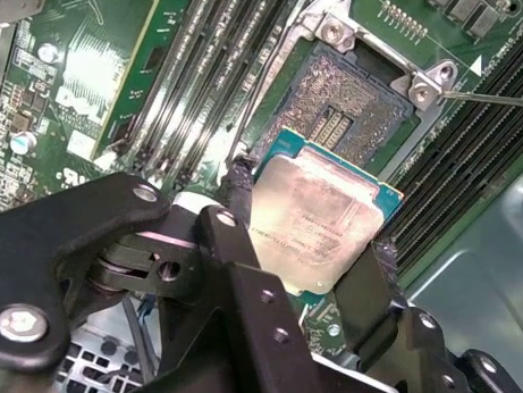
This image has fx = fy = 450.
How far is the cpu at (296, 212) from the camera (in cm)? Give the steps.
Real size ~ 4.2 cm
Edge pixels: (253, 187), (361, 251)
Apparent size = sqrt((361 - 253)**2 + (251 - 187)**2) = 126 px
Distance = focal length * real size / apparent size = 450 * 4.2 / 126 = 15.0 cm
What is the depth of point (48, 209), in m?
0.08
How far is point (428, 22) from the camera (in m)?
0.18
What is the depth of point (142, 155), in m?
0.21
